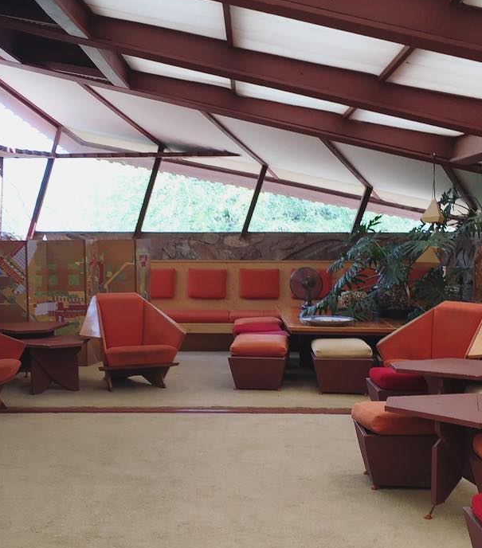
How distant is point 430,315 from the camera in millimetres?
7128

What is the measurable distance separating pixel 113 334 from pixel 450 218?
406 centimetres

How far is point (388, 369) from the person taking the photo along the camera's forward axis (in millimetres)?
5935

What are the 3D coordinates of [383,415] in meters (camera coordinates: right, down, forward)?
(0.79, 0.78, 4.83)

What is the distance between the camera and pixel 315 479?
5107 millimetres

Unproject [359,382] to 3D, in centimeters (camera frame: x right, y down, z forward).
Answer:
(106, 97, 775)

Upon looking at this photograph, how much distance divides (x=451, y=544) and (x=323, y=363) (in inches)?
144

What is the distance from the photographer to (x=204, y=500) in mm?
4688

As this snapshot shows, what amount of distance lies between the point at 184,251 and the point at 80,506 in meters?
7.17

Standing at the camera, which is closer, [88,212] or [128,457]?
[128,457]

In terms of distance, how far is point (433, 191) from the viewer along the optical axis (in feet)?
30.6

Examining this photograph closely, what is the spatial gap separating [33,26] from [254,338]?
356cm

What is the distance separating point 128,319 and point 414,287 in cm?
331

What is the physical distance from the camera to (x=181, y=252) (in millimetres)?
11569

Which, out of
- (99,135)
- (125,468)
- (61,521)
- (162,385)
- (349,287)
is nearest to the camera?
(61,521)

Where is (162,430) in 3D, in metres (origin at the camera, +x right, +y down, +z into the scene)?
(-0.58, 1.15, 6.29)

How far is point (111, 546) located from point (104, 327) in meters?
4.08

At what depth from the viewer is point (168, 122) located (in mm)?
10050

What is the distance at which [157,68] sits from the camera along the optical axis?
7.66 meters

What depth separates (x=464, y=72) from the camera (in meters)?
5.47

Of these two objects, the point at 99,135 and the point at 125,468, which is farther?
the point at 99,135

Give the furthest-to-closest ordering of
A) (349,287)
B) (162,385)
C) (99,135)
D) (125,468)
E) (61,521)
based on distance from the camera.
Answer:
(99,135)
(349,287)
(162,385)
(125,468)
(61,521)

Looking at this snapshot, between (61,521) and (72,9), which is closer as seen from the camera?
(61,521)
